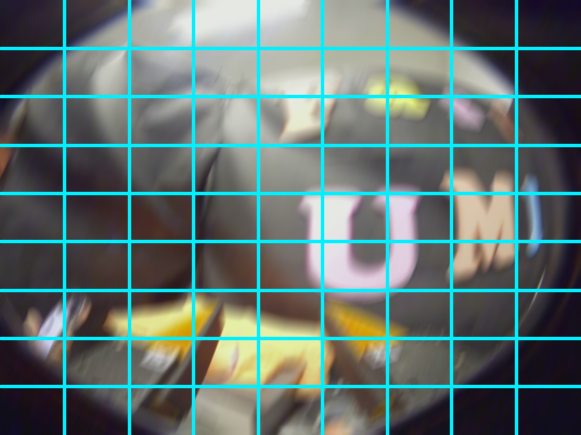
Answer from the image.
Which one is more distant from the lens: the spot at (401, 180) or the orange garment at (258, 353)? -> spot at (401, 180)
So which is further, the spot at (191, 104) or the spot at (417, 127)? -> spot at (191, 104)
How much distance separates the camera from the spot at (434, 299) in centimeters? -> 31.3
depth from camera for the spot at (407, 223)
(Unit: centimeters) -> 38.7
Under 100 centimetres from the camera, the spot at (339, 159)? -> yes
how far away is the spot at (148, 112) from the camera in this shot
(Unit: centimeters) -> 41.6
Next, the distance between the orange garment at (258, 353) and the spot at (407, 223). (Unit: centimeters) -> 40.3
